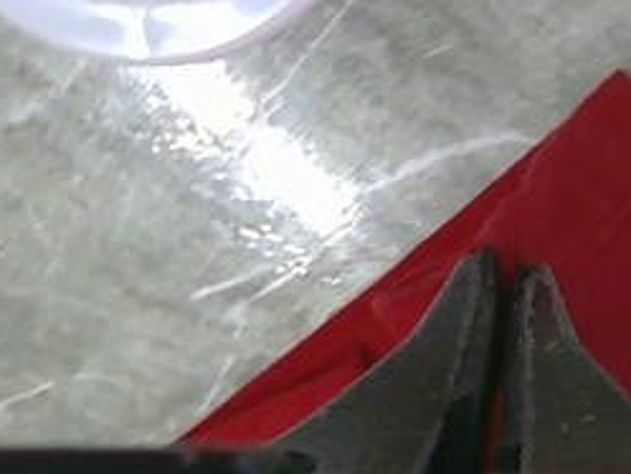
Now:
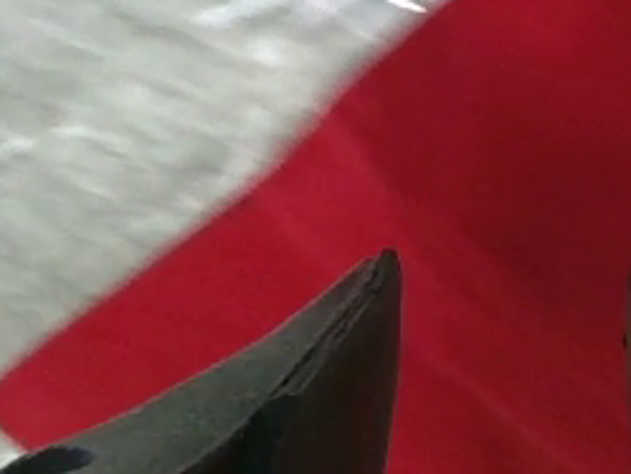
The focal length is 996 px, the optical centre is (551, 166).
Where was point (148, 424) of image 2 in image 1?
on the gripper
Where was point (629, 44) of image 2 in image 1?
hidden
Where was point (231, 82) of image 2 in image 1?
[210, 337]
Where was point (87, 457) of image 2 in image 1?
on the gripper
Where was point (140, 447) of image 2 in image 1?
on the gripper
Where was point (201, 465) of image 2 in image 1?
on the gripper
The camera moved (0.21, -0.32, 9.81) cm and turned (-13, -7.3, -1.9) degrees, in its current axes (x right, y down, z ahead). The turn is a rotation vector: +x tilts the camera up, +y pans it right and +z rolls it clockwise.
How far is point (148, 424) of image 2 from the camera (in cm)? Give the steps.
Match in image 1: it moves with the camera, so can't triangulate
Depth: about 8.5 cm
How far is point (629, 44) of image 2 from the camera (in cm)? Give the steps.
Match in image 1: hidden, so can't triangulate
Depth: about 17.1 cm
